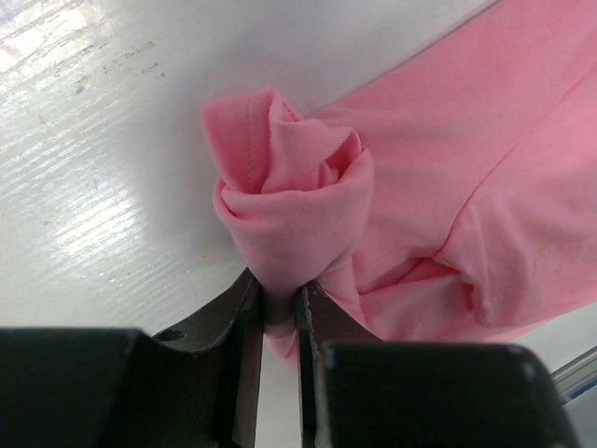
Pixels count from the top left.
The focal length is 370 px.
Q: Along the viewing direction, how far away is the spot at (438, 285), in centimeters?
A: 19.5 cm
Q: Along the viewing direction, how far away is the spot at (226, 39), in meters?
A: 0.110 m
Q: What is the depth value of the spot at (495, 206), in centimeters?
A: 17.8 cm
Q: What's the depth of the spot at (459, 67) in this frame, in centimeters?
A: 13.7 cm
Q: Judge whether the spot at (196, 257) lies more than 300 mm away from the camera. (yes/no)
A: no
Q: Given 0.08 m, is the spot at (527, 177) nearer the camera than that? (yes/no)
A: no
